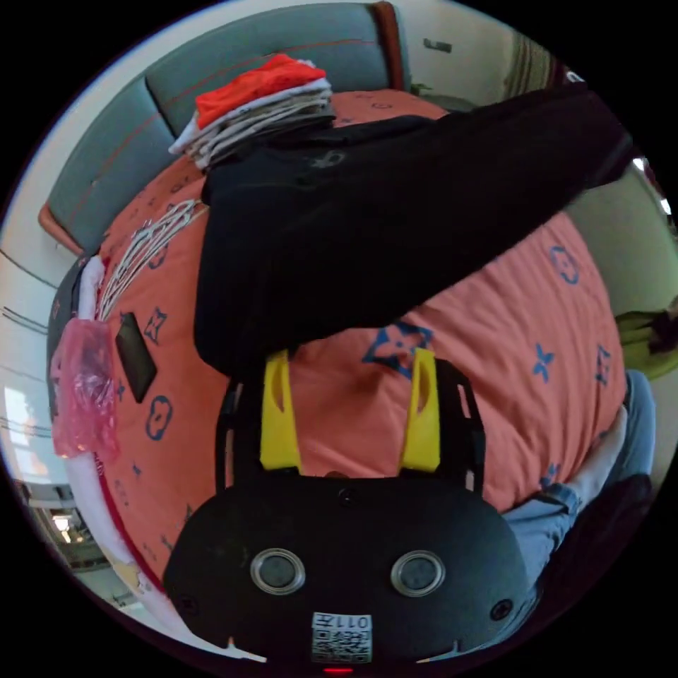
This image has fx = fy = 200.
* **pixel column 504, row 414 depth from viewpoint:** 16.8 cm
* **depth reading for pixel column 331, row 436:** 17.6 cm
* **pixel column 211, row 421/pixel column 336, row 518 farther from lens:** pixel column 211, row 421
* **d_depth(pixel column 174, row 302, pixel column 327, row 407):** 5.9 cm
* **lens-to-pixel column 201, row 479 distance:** 17.4 cm
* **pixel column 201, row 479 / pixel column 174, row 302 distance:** 26.2 cm
